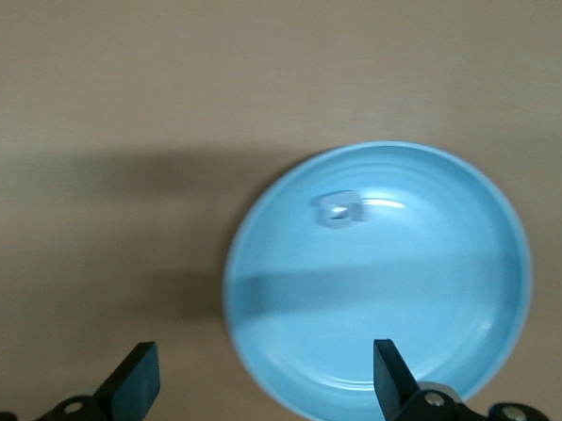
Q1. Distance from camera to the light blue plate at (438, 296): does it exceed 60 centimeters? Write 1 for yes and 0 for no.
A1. 0

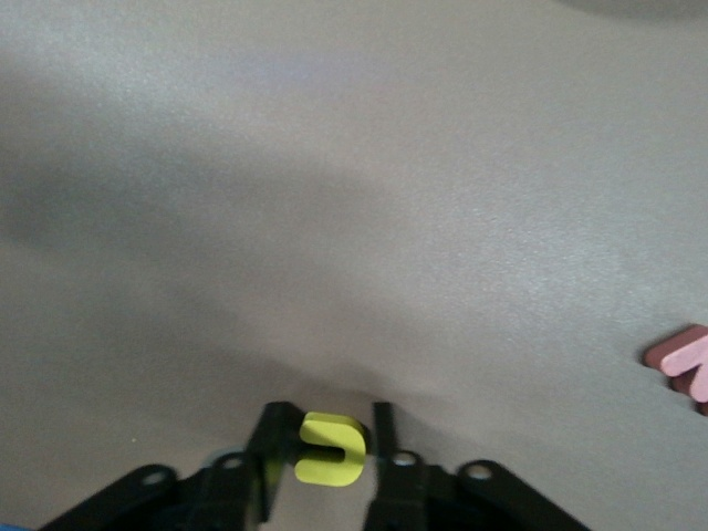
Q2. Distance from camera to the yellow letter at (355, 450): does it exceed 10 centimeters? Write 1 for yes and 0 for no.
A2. 1

